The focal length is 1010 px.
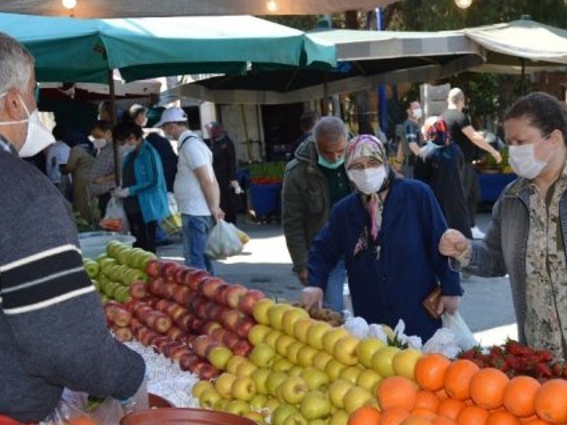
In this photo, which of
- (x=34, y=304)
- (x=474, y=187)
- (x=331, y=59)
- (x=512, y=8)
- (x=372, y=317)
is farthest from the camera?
(x=512, y=8)

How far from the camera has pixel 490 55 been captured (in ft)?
50.5

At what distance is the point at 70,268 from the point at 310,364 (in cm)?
158

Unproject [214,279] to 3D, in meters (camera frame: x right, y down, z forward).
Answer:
(-0.32, 0.31, 4.73)

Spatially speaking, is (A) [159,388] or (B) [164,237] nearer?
(A) [159,388]

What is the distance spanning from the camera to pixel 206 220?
966 cm

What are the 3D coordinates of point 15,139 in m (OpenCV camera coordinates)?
(-0.65, -0.18, 2.45)

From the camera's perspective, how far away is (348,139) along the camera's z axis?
305 inches

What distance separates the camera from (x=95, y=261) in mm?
6101

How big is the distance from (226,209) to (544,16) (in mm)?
11552

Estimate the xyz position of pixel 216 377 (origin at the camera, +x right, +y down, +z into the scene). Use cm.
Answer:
(-27, 67, 410)

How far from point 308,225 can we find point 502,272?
289 cm

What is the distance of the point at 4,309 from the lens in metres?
2.26

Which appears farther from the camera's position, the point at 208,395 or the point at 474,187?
the point at 474,187

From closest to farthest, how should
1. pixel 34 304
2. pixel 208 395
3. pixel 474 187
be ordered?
pixel 34 304 → pixel 208 395 → pixel 474 187

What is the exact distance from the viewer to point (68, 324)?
228 cm

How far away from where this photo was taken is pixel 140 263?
5.52 m

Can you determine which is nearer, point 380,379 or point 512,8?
point 380,379

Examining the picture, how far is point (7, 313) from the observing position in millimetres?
2258

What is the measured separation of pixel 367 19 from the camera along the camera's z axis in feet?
74.3

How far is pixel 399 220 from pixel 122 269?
1.62 m

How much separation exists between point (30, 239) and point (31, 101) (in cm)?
40

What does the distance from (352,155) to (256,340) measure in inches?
51.2
